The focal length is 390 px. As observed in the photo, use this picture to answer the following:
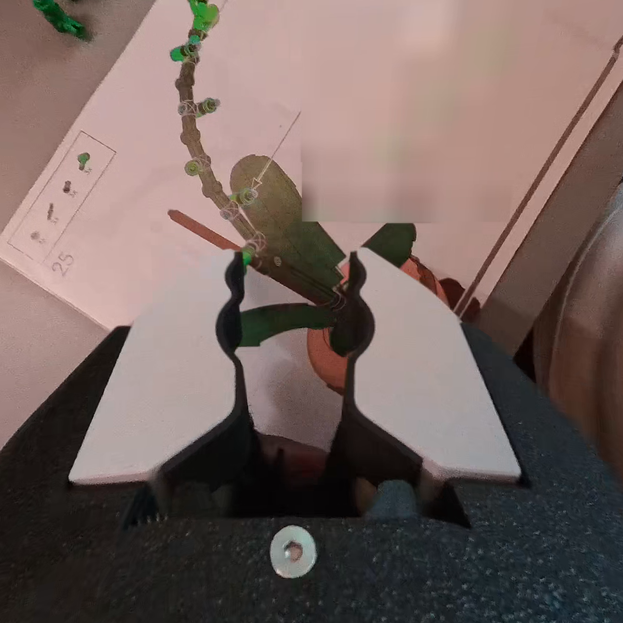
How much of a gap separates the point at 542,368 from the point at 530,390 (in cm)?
16.6

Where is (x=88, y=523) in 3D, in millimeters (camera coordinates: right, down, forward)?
(-33, 30, 58)

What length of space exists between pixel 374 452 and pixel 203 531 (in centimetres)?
3.2

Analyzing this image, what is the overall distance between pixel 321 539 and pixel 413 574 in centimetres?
1.2

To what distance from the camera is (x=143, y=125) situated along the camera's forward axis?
151 mm

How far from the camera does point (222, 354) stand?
85 mm

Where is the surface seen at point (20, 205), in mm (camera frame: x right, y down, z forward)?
(-120, -44, 151)

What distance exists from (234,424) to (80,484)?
2.5 cm

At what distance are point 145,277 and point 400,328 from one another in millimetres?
106

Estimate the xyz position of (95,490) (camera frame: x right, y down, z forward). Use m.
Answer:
(-0.034, 0.028, 0.062)

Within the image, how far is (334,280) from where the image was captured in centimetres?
15.1

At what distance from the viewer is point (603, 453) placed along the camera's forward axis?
0.634 feet

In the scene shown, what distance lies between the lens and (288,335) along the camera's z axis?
0.151 meters

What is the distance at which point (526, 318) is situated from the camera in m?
0.151

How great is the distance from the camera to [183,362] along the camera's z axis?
8.3cm

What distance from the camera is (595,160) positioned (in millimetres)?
150

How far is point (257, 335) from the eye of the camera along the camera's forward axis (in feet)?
0.496
